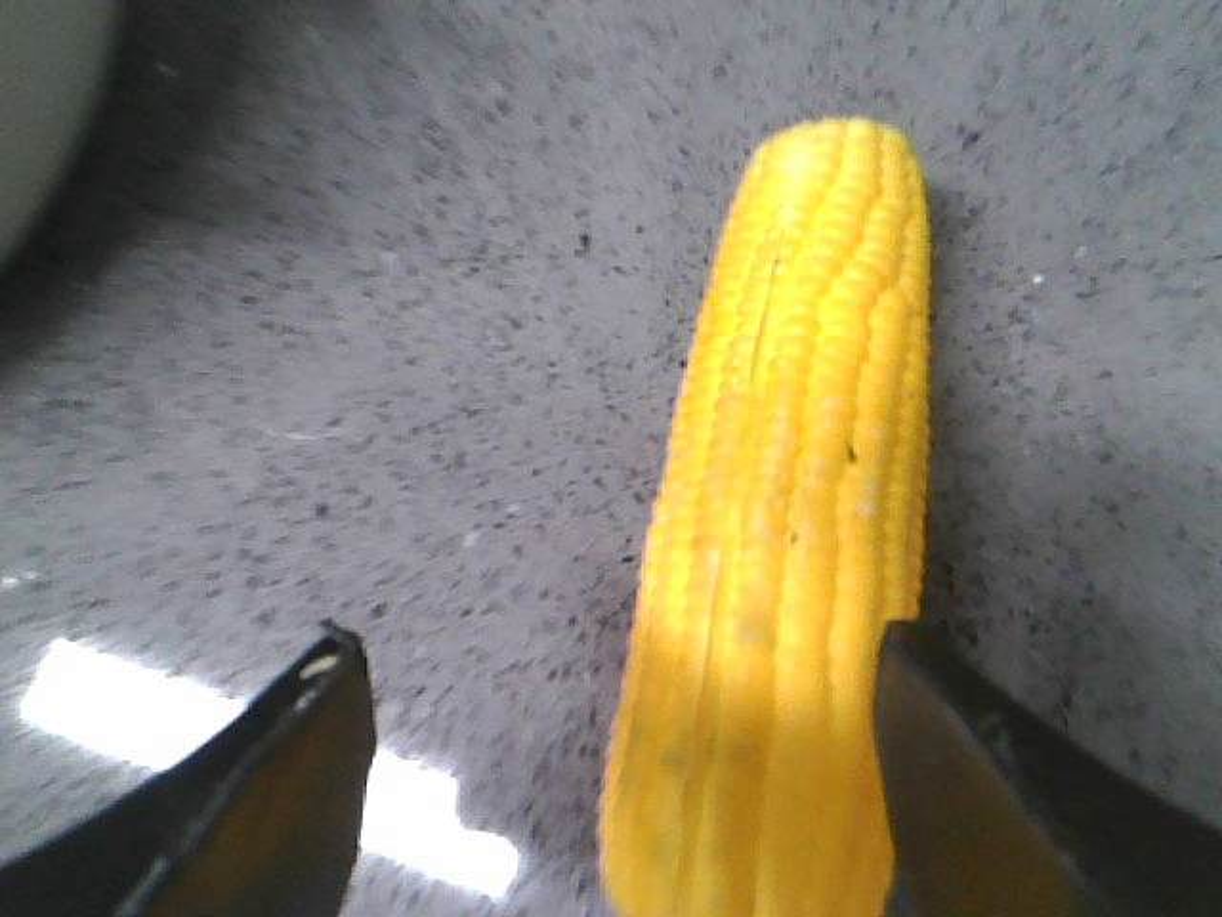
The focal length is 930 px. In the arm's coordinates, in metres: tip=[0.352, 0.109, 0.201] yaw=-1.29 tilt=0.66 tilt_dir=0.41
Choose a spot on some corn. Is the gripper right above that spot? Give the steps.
Corn: at (787, 530)
Going straight down, the gripper lands at: (650, 701)
Gap right in the image ≈ 0.025 m
Gap up in the image ≈ 0.027 m
Image right, in the arm's axes = (cos(yaw), sin(yaw)) = (cos(-1.29), sin(-1.29)) = (0.277, -0.961)
Image up, in the arm's axes = (-sin(yaw), cos(yaw)) = (0.961, 0.277)
Move = gap right × image right + gap up × image up = 0.025 × (0.277, -0.961) + 0.027 × (0.961, 0.277) = (0.033, -0.017) m
Target = tip + move = (0.352, 0.109) + (0.033, -0.017) = (0.385, 0.092) m
Distance to move = √(0.033² + (-0.017)²) = 0.037 m
Lined up (within 0.02 m)? 0.037 ≥ 0.02, so no
